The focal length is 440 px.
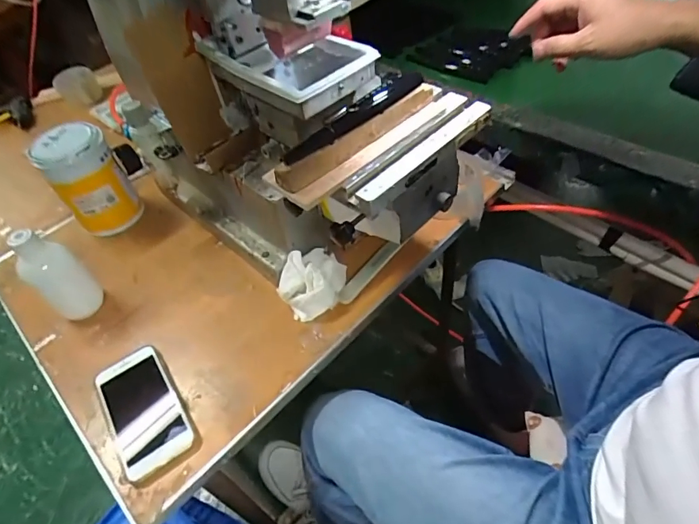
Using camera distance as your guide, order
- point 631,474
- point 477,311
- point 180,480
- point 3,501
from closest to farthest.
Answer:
point 631,474 → point 180,480 → point 477,311 → point 3,501

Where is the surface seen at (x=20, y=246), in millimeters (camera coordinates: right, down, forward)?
(-395, -19, 526)

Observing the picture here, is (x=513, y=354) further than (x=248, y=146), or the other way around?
(x=513, y=354)

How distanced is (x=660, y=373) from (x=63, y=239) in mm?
878

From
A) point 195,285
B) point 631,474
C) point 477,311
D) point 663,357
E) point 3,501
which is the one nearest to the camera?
point 631,474

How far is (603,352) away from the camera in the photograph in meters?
0.564

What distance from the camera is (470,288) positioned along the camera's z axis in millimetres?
767

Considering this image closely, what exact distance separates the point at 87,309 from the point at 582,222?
79.1 cm

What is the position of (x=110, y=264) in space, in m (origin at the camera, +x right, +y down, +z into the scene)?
(-0.375, 0.003, 0.686)

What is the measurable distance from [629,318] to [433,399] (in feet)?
2.125

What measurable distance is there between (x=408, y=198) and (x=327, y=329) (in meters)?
0.215

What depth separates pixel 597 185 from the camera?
0.642 metres

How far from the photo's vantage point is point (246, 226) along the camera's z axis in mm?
635

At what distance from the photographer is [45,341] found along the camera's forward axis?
23.63 inches

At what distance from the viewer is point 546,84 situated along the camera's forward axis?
0.823 m

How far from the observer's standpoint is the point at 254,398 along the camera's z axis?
0.519 metres

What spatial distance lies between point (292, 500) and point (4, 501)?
0.820m

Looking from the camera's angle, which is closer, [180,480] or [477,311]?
[180,480]

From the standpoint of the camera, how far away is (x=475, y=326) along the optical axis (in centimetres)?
75.5

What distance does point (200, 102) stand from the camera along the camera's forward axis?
590 millimetres

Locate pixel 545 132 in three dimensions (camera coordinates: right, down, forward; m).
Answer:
(0.293, -0.194, 0.655)

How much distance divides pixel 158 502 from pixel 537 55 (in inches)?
26.24

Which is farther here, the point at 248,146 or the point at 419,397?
the point at 419,397
